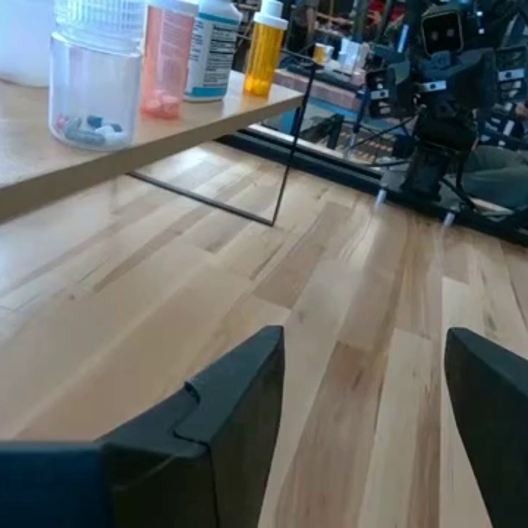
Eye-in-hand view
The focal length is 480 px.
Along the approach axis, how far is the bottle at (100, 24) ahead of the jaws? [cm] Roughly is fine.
Roughly 10 cm.
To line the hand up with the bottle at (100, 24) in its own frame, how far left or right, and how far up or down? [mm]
Go 96 mm left and 81 mm up.
